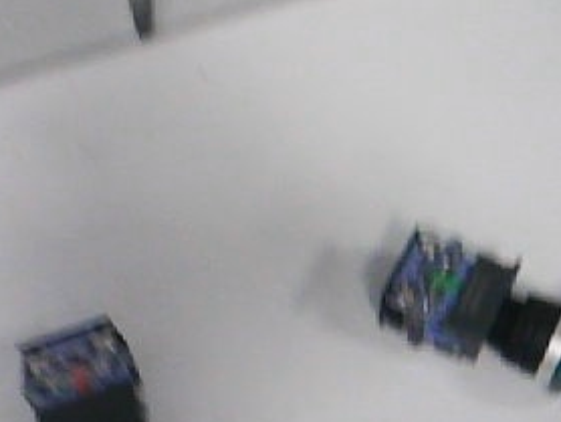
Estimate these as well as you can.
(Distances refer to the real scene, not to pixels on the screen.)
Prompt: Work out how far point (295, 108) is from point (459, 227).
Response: Approx. 8.3 centimetres

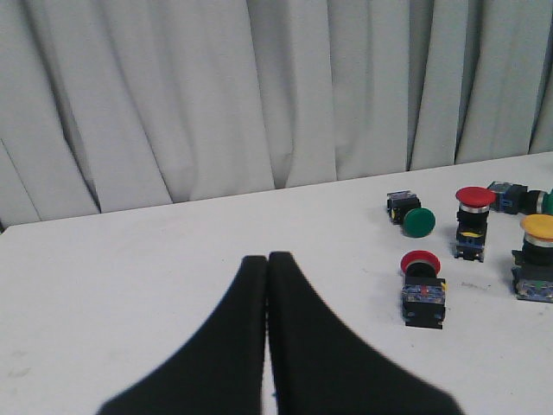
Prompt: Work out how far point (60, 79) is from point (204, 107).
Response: Approx. 20.5 centimetres

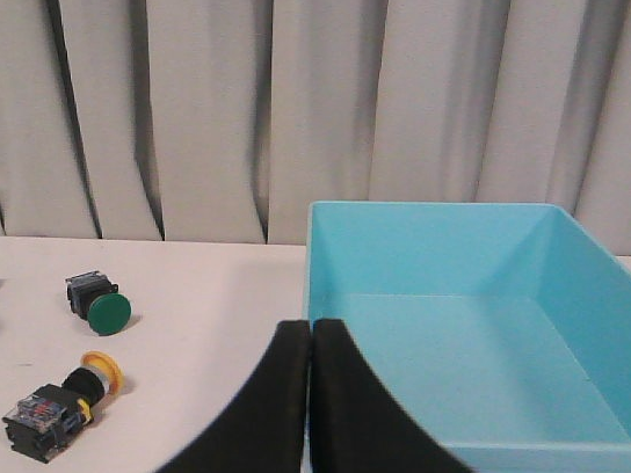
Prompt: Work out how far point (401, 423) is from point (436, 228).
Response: Approx. 49.1 centimetres

